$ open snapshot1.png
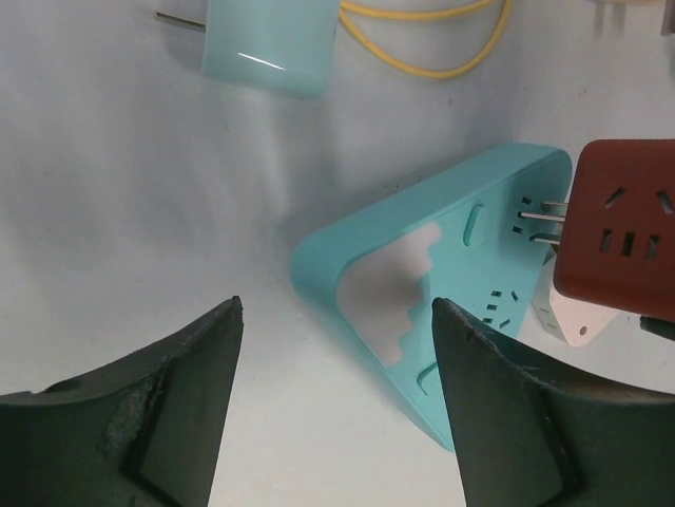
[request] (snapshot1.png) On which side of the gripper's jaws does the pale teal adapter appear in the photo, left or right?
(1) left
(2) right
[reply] (2) right
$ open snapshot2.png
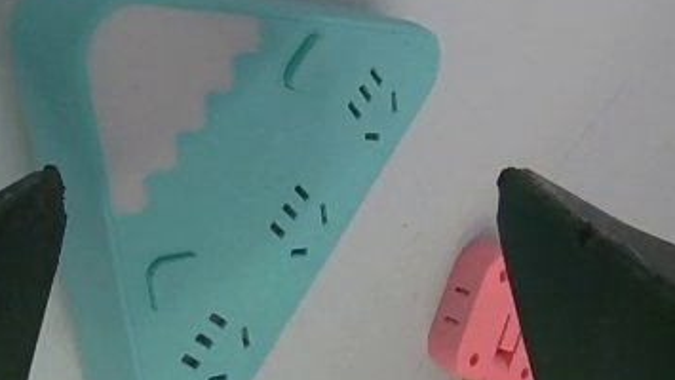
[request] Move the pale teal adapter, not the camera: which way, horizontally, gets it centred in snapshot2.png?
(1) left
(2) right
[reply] (2) right
